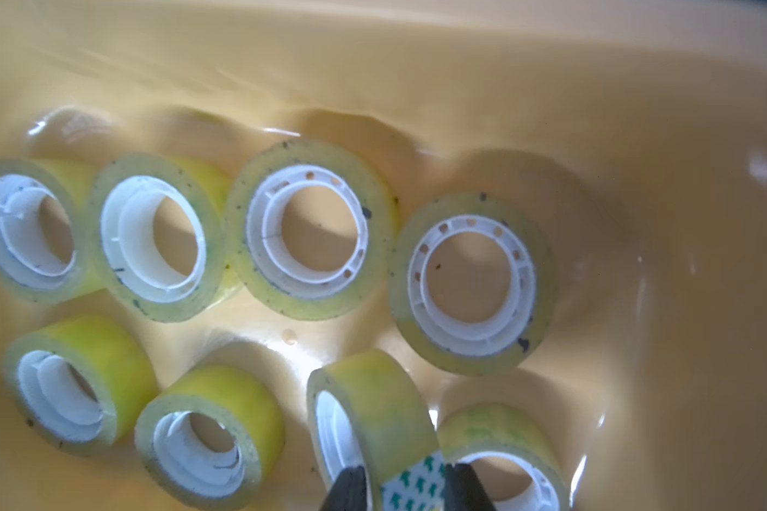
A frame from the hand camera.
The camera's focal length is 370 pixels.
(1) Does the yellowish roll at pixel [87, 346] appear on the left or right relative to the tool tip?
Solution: Horizontally, the yellowish roll at pixel [87, 346] is offset from the gripper to the left.
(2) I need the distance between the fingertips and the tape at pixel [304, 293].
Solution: The separation between the fingertips and the tape at pixel [304, 293] measures 5.8 cm.
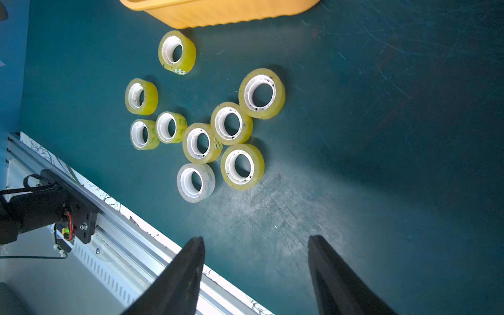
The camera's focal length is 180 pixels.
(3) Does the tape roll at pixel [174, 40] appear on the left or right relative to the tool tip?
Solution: Horizontally, the tape roll at pixel [174, 40] is offset from the gripper to the left.
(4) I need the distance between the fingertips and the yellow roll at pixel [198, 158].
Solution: The separation between the fingertips and the yellow roll at pixel [198, 158] measures 14.7 cm.
